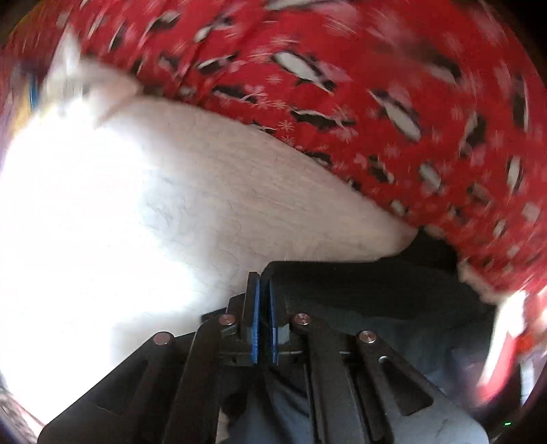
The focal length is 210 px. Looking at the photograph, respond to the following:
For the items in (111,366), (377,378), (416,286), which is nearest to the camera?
(377,378)

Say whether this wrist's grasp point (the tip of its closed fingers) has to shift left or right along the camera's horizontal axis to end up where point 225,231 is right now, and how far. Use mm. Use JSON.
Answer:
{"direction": "left", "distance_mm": 28}

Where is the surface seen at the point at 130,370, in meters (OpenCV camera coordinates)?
(-0.047, 0.050, 0.048)

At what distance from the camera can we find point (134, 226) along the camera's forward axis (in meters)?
0.131

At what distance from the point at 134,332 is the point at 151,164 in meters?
0.131

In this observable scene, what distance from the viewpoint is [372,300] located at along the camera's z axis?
14.9 cm

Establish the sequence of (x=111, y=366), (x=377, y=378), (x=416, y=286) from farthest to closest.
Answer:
1. (x=416, y=286)
2. (x=111, y=366)
3. (x=377, y=378)

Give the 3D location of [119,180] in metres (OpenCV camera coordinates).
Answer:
(-0.116, -0.036, 0.134)

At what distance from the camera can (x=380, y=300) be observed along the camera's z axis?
0.150 metres

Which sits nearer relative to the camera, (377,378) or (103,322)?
(377,378)

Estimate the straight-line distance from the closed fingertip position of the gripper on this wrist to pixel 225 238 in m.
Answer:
0.041

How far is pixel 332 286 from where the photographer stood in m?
0.148

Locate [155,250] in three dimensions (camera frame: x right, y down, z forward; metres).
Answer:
(-0.078, 0.017, 0.132)

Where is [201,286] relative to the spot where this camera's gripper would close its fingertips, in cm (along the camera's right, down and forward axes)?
(-4.5, 0.8, 0.7)

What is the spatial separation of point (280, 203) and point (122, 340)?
0.170 metres

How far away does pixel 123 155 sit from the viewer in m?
0.139

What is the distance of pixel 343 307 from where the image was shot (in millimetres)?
144

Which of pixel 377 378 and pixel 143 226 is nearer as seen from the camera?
pixel 377 378

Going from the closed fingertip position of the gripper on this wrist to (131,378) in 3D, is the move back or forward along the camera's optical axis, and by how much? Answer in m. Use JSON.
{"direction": "back", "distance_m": 0.085}

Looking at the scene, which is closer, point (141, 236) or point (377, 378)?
point (377, 378)

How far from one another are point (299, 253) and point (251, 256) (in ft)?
0.125

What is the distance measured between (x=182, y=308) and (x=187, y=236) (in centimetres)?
5.2

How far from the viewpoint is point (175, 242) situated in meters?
0.137

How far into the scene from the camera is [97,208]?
0.127 meters

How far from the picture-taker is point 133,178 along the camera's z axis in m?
0.137

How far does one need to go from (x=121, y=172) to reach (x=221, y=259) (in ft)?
0.353

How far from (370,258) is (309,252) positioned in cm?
6.3
